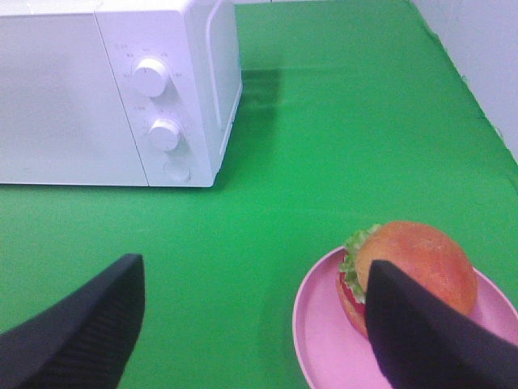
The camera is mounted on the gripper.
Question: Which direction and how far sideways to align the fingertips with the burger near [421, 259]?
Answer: 13 centimeters right.

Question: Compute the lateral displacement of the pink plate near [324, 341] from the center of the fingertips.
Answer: 6 centimeters right.

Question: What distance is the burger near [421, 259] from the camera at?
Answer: 32 centimeters.

